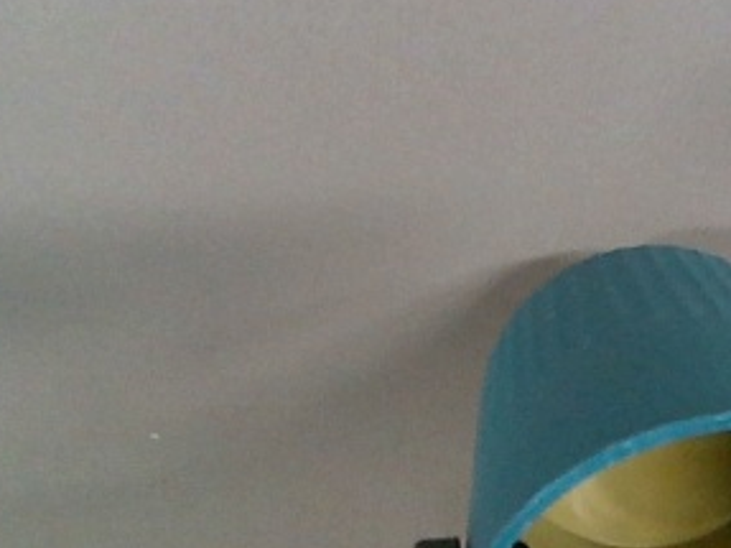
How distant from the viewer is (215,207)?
26.2cm

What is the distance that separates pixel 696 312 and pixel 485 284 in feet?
0.29

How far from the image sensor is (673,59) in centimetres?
22.9

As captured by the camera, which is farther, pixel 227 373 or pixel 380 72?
pixel 227 373

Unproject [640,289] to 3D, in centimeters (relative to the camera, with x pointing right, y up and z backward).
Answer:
(5.5, -0.3, -19.3)

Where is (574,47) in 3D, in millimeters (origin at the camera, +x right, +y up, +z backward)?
(50, 55, -232)

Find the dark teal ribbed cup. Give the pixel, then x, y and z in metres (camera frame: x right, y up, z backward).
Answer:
(699, 355), at (0.050, -0.012, -0.143)

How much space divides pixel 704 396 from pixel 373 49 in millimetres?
141

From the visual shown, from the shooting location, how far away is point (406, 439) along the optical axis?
0.889ft

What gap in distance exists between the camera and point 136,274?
0.27 metres

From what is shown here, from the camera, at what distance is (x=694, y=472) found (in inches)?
8.60

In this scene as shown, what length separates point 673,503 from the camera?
0.723 feet

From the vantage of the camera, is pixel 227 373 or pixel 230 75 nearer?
pixel 230 75

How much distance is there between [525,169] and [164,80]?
92 mm

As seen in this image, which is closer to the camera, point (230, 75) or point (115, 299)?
point (230, 75)

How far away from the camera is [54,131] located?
0.26 metres

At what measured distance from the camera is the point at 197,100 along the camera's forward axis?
253 mm

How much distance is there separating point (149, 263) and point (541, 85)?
0.11 meters
